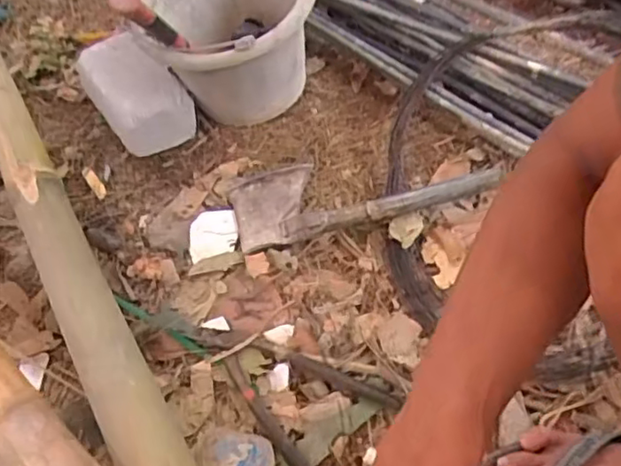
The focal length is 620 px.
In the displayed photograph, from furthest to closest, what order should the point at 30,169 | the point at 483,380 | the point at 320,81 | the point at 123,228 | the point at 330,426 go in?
the point at 320,81 → the point at 123,228 → the point at 30,169 → the point at 330,426 → the point at 483,380

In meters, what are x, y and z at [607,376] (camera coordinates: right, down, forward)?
(0.285, 0.138, 0.613)

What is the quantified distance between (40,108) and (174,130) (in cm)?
25.5

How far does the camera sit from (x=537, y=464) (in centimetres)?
56.6

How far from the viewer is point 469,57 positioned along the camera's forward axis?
0.801 metres

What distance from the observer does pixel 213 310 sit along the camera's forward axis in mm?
712

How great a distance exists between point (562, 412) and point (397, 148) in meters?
0.376

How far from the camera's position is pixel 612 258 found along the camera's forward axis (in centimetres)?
26.0

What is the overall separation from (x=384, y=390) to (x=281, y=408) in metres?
0.107

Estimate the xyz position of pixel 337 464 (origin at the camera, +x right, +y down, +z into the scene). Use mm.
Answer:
(26, 222, 605)

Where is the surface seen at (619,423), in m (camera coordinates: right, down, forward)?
(0.298, 0.184, 0.618)

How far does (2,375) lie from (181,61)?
1.362ft

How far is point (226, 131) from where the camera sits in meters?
0.875

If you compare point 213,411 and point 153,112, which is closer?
point 213,411

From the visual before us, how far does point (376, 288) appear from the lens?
2.369 feet

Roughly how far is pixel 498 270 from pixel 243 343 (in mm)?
354

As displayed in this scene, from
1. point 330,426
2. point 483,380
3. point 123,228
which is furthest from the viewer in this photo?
point 123,228

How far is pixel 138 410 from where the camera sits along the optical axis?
0.553 metres

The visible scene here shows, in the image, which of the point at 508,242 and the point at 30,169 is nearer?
the point at 508,242

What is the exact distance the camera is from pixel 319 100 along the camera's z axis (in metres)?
0.894

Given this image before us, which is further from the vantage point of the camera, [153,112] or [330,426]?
[153,112]

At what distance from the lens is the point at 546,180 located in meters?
0.387

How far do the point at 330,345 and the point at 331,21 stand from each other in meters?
0.506
